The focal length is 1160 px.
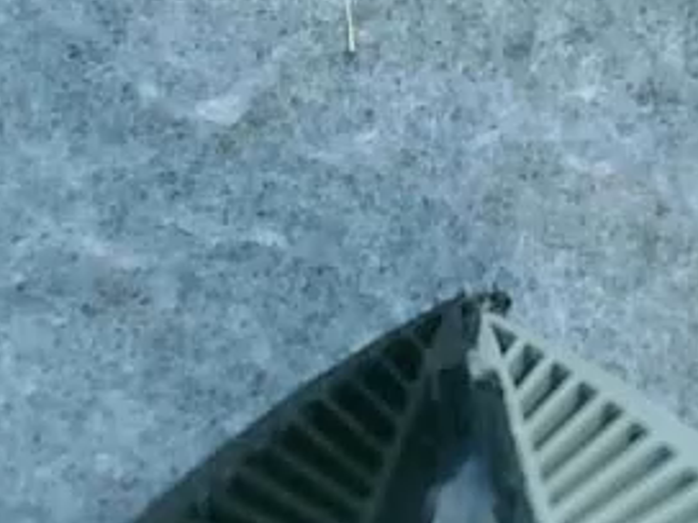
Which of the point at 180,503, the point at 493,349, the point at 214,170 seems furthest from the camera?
the point at 214,170

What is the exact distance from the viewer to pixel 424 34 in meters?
0.135

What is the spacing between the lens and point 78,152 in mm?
147

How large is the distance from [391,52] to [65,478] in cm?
6.4

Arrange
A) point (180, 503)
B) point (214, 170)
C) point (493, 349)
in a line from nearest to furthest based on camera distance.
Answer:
1. point (180, 503)
2. point (493, 349)
3. point (214, 170)

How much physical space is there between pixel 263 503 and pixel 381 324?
4.0 cm

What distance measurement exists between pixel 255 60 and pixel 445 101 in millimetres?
24

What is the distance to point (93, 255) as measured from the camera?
146 mm

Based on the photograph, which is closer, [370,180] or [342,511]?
[342,511]

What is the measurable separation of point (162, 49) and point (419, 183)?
0.118ft

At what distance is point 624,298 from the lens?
0.424 feet

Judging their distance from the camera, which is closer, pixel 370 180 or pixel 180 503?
pixel 180 503

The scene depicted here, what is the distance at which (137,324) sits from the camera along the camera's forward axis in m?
0.145

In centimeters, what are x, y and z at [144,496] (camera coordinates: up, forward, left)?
(-2.7, 14.4, 2.4)

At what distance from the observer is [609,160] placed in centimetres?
13.0

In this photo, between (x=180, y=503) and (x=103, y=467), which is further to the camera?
(x=103, y=467)

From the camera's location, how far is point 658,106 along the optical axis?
0.128 m

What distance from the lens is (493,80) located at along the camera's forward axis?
0.437ft

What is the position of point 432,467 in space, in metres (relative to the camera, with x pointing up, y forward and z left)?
(-0.021, 0.119, -0.009)

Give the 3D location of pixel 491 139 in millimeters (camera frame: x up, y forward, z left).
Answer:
(14, 133, -16)

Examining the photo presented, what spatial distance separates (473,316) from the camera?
0.424ft

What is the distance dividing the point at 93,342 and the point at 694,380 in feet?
0.234

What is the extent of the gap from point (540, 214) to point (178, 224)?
4.4cm
